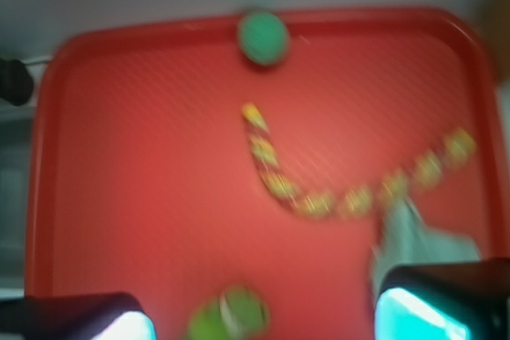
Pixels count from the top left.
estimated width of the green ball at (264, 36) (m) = 0.047
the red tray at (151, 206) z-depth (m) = 0.279
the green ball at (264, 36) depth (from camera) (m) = 0.269
